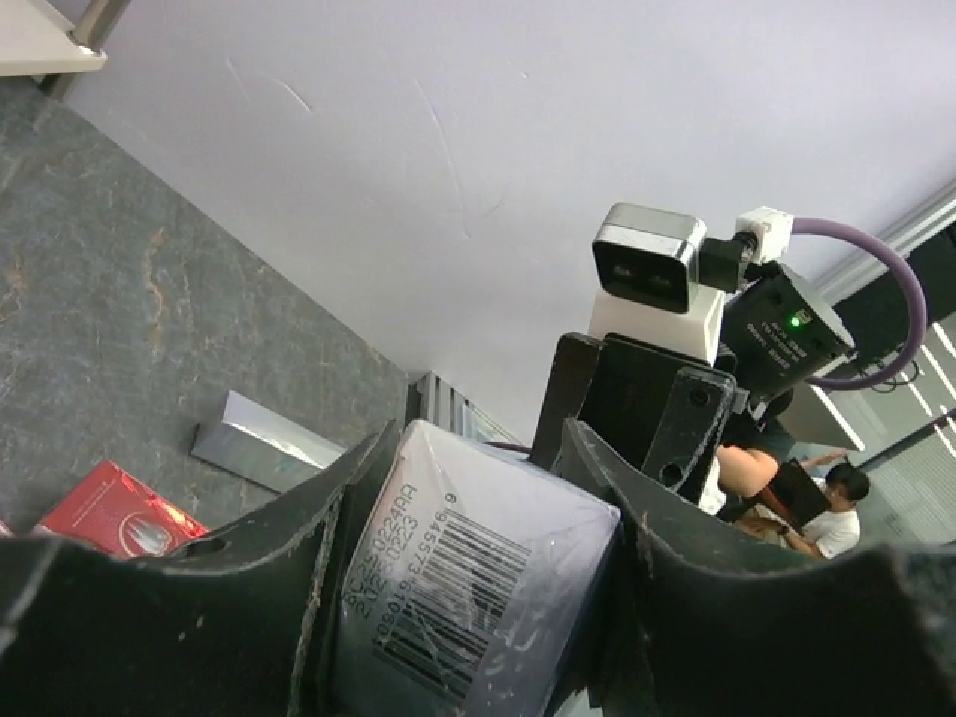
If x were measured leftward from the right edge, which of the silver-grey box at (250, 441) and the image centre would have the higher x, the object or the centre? The object
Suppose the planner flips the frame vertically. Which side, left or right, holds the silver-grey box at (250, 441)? Left
